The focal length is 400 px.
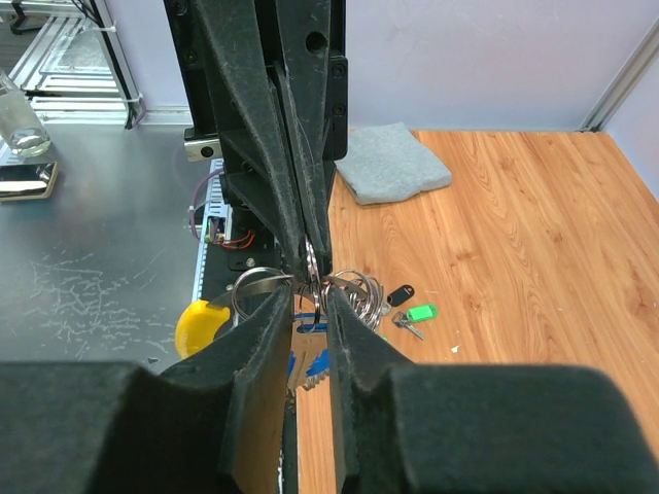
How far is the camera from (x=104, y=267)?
0.604 m

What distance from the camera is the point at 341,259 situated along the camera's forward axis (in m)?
0.644

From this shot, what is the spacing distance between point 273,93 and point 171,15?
5.1cm

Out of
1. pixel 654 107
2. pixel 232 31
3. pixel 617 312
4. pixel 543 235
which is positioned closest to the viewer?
pixel 232 31

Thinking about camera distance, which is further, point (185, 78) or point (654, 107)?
point (654, 107)

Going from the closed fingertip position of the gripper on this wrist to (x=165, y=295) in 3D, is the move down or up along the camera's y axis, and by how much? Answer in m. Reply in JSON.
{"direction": "down", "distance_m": 0.056}

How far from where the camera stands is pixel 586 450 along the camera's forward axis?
0.096 ft

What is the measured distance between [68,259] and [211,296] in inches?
9.24

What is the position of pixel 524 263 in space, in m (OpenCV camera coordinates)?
(0.330, 0.033, 0.662)

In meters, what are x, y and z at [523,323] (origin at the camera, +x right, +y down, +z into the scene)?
(0.296, 0.119, 0.598)

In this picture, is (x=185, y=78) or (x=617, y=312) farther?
(x=617, y=312)

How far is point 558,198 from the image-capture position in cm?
75.7

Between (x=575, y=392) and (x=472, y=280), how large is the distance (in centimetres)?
64.2

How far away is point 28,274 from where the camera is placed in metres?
0.588

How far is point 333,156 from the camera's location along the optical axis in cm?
19.6

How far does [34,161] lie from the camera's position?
72.1cm

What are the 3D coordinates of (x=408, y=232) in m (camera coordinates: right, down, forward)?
(0.140, -0.021, 0.686)

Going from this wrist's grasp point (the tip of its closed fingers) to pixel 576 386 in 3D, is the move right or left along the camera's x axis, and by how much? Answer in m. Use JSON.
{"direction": "right", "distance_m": 0.027}

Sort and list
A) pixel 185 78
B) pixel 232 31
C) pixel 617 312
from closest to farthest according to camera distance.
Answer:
1. pixel 232 31
2. pixel 185 78
3. pixel 617 312

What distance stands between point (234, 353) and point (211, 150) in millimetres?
133

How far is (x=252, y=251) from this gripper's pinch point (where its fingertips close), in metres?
0.496

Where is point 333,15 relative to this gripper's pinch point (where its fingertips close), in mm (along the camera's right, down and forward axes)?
(9, -109, 7)

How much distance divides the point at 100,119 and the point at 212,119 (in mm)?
761

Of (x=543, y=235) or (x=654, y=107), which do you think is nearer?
(x=543, y=235)

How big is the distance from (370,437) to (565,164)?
93.2 centimetres

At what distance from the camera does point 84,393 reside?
3.2 centimetres

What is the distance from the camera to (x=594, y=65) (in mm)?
815
